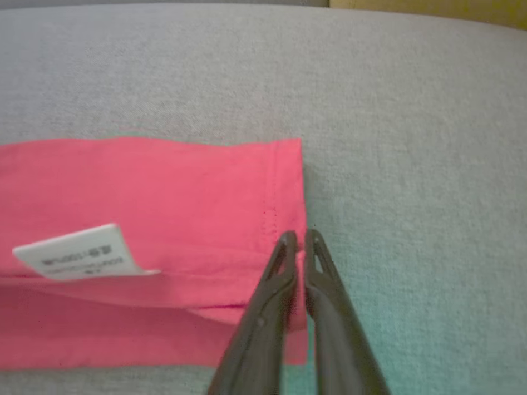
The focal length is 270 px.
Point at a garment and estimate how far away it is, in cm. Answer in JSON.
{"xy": [201, 201], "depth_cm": 14.4}
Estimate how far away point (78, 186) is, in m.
0.144
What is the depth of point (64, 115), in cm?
17.7
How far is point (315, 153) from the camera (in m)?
0.169
